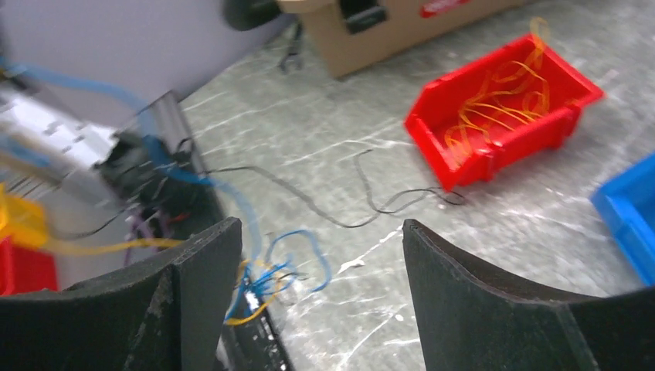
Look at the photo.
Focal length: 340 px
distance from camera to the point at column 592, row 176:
37.8 cm
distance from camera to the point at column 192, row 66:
70.3 cm
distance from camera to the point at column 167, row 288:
8.3 cm
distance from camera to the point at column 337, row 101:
55.4 cm
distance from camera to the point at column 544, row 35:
48.5 cm
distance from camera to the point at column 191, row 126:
64.8 cm
